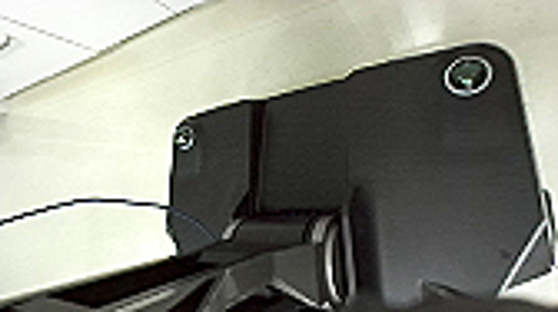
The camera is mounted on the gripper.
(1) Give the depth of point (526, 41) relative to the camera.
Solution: 60.3cm.
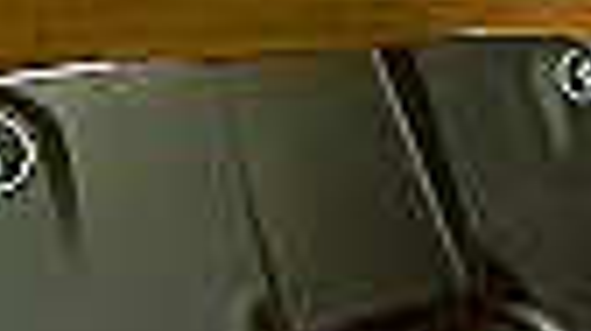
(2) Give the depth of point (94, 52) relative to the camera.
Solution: 59.2cm.
